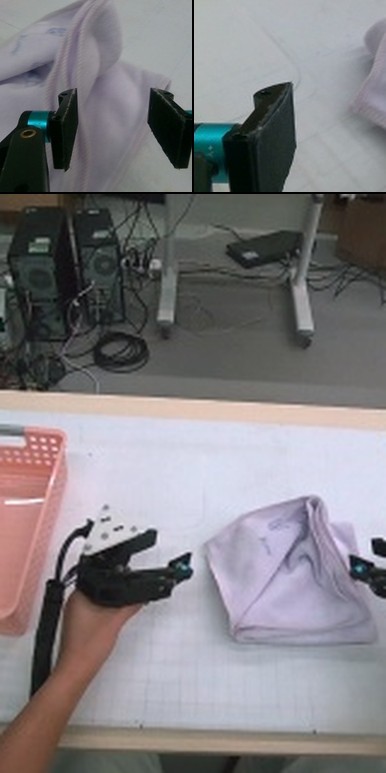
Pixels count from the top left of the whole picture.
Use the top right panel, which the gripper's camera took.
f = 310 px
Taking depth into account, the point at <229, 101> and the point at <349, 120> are 3 inches apart.
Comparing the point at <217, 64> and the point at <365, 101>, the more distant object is the point at <217, 64>.
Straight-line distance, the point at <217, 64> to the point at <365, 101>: 4 inches.
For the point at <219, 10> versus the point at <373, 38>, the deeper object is the point at <219, 10>.
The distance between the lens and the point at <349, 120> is 8 inches.
